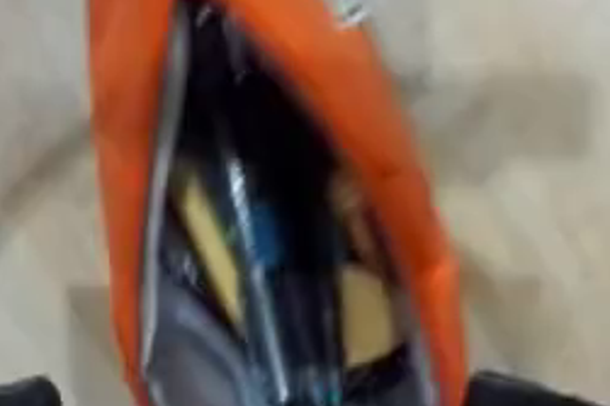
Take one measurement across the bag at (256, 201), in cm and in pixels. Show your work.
Actual size ≈ 9.5 cm
Edges: (105, 217), (427, 185)
Apparent size = √((427 - 105)² + (217 - 185)²) = 324 px
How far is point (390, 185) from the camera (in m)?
0.252
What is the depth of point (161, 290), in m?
0.304
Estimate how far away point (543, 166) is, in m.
0.347
